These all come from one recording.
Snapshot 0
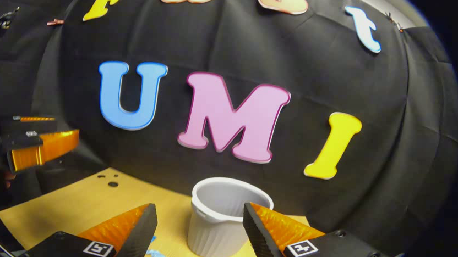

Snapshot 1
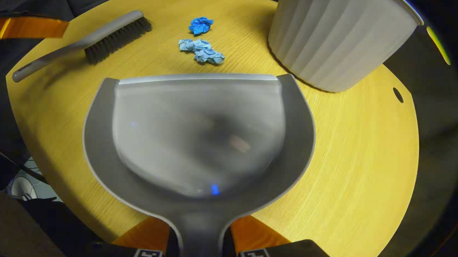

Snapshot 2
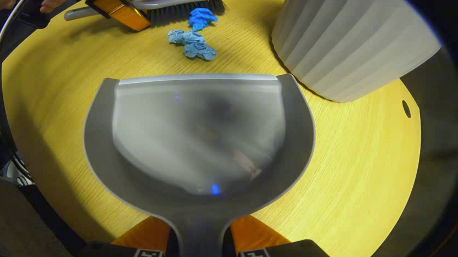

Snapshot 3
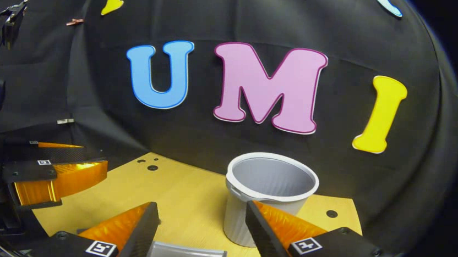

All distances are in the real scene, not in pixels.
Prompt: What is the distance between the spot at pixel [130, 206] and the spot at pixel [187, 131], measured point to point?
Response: About 42.0 cm, straight-line.

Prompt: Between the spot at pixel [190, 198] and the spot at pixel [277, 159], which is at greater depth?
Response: The spot at pixel [190, 198] is further.

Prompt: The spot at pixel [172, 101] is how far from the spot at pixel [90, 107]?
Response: They're about 55.0 cm apart.

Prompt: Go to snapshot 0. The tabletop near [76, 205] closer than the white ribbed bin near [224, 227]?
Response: No

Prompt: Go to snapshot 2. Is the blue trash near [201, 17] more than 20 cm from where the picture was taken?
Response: Yes

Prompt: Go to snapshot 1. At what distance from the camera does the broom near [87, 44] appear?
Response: I'd estimate 19.5 cm.

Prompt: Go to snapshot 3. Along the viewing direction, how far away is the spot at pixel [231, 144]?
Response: 69.2 cm, roughly.

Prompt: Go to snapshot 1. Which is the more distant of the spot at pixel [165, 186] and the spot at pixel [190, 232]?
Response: I'd go with the spot at pixel [165, 186].

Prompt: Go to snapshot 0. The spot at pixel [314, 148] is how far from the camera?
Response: It's 62.4 cm away.

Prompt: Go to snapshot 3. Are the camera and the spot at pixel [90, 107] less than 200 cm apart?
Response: Yes

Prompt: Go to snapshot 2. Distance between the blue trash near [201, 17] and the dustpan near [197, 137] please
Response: Around 24.3 cm.

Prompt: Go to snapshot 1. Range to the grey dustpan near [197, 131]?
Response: 17.7 cm, roughly.

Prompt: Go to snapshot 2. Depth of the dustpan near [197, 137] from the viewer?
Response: Maybe 17.4 cm.

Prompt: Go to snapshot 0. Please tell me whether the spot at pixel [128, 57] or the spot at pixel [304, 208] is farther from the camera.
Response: I'd go with the spot at pixel [304, 208].

